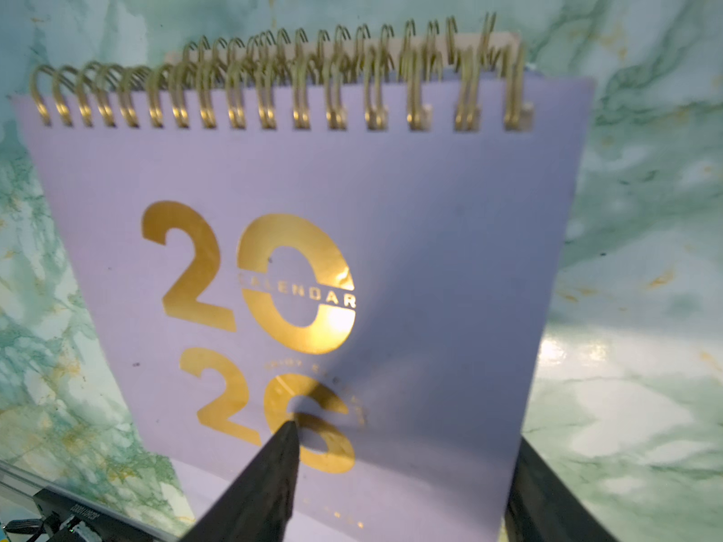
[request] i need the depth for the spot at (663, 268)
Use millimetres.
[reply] Roughly 97 mm.
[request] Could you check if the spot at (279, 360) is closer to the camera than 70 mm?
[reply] No.
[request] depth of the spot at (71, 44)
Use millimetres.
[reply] Roughly 176 mm.
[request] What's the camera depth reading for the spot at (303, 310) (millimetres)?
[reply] Roughly 80 mm.
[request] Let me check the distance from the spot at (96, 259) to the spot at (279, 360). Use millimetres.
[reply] Roughly 66 mm.
